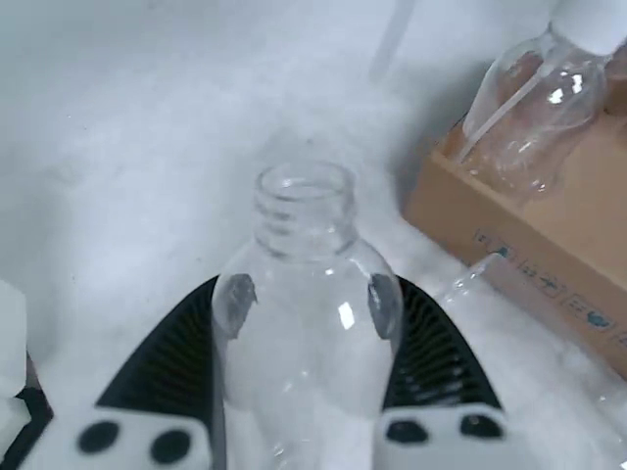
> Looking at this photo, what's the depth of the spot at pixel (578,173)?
27.8 cm.
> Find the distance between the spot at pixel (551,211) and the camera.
I'd estimate 26.2 cm.
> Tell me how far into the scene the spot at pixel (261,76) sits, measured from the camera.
Its depth is about 32.9 cm.
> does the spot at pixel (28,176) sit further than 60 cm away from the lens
No.
